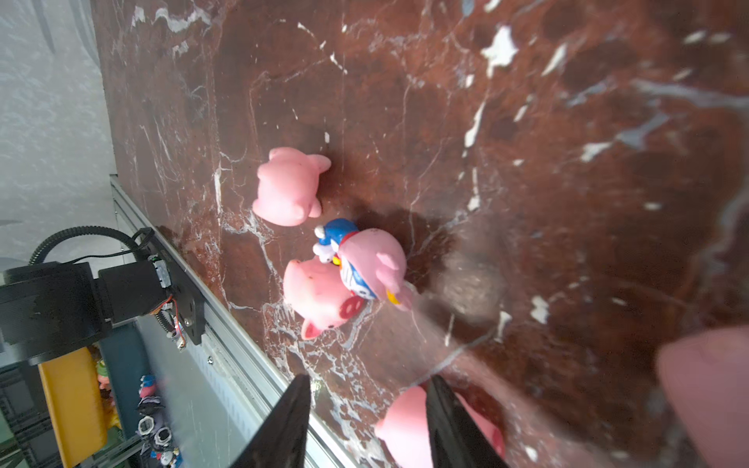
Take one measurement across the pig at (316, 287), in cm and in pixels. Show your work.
True size ≈ 3.3 cm
Edge pixels: (304, 261), (336, 326)
Size in pixels = √((336 − 304)² + (326 − 261)²) = 72 px
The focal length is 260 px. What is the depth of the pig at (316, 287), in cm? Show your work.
Depth = focal length × true size ÷ size in pixels = 260 × 3.3 ÷ 72 = 11.9 cm
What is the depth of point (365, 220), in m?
0.132
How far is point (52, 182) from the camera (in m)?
0.465
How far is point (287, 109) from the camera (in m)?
0.154
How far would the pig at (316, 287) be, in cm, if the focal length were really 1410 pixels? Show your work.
Depth = focal length × true size ÷ size in pixels = 1410 × 3.3 ÷ 72 = 64.6 cm
